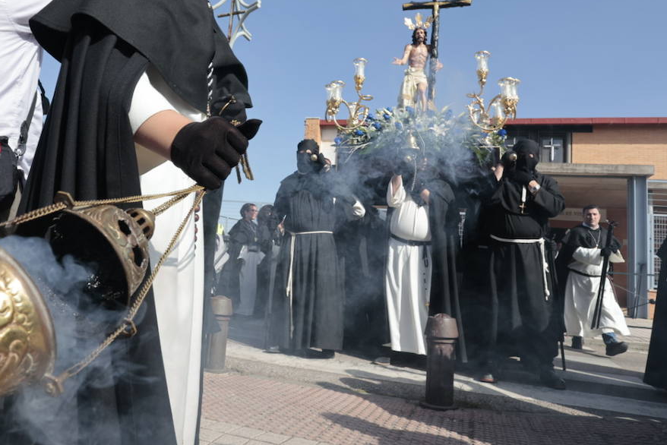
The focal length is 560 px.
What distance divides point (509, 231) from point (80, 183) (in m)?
5.46

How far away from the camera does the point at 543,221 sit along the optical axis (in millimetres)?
6307

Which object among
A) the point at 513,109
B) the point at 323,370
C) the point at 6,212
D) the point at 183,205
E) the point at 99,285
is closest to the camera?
the point at 99,285

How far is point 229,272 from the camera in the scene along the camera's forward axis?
10.7m

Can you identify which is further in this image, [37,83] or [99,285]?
[37,83]

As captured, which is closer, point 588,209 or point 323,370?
point 323,370

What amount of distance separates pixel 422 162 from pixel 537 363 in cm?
245

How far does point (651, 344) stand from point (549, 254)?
1.29 meters

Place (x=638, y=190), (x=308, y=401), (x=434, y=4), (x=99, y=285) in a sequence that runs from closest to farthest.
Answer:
1. (x=99, y=285)
2. (x=308, y=401)
3. (x=434, y=4)
4. (x=638, y=190)

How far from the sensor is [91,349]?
1207 millimetres

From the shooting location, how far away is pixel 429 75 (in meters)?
10.5

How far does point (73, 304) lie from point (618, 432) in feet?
14.3

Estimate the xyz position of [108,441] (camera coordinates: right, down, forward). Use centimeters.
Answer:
(-49, 47, 121)

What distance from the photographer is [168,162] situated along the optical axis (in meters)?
1.49

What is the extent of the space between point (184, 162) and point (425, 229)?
558 centimetres

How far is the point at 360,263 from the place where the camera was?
25.9 ft

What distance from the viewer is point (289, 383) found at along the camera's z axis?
215 inches

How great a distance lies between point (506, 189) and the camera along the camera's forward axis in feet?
20.2

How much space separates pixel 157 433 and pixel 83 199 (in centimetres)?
57

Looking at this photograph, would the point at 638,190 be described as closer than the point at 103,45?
No

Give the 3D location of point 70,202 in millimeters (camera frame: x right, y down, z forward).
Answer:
(-483, -36, 996)

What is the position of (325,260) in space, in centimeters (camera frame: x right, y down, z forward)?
(-11, 46, 697)

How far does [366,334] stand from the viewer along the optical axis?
734cm
